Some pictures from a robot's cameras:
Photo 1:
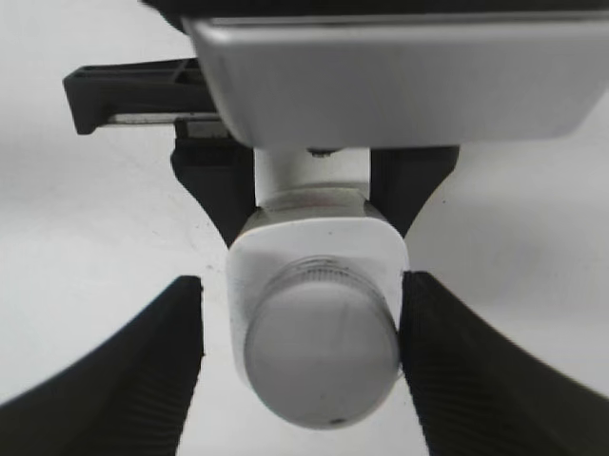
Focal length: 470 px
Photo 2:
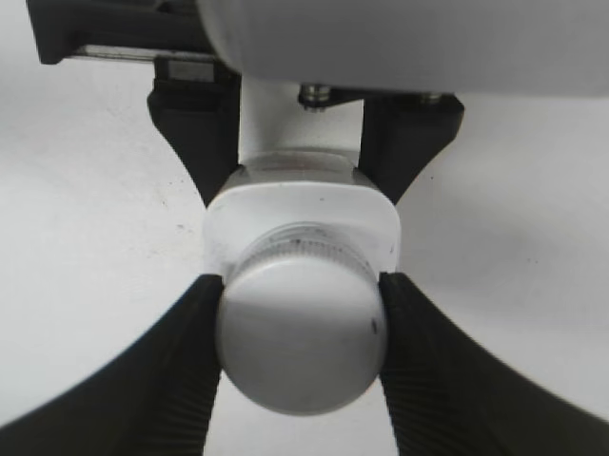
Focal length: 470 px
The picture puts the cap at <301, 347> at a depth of 102 mm.
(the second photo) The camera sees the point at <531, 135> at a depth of 220 mm.
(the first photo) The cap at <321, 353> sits 113 mm from the camera.
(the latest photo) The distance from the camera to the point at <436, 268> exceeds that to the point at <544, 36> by 169 mm.
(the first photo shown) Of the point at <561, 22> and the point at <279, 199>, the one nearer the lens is the point at <561, 22>.
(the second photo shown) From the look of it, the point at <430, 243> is 229 mm from the camera.
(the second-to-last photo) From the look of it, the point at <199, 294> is 118 mm from the camera.
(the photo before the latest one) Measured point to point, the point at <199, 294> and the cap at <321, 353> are 34 mm apart.
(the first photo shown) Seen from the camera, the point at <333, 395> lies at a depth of 114 mm.
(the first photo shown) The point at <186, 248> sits 240 mm from the camera.
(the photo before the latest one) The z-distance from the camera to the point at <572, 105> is 77 mm.
